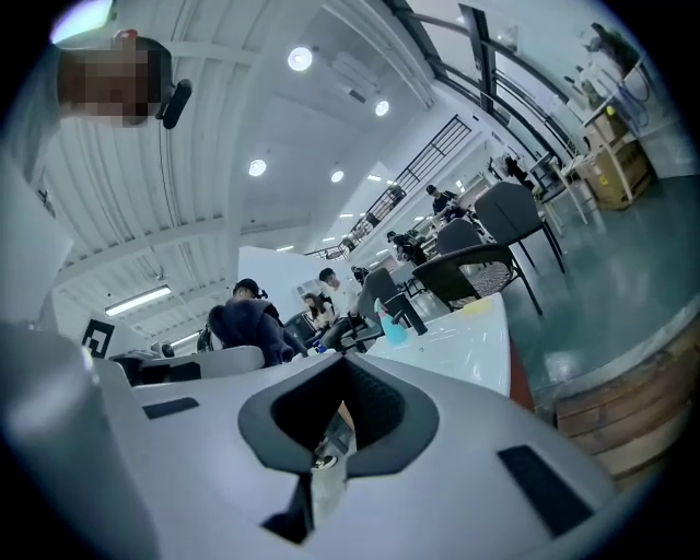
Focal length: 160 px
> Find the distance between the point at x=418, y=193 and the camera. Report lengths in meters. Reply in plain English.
The camera is separated from the point at x=418, y=193 by 5.00 m.
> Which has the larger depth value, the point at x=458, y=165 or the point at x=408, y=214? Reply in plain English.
Of the pair the point at x=458, y=165 and the point at x=408, y=214, the one farther out is the point at x=408, y=214.
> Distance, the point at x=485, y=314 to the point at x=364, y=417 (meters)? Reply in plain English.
The real-world distance between the point at x=485, y=314 and the point at x=364, y=417 is approximately 0.50 m.
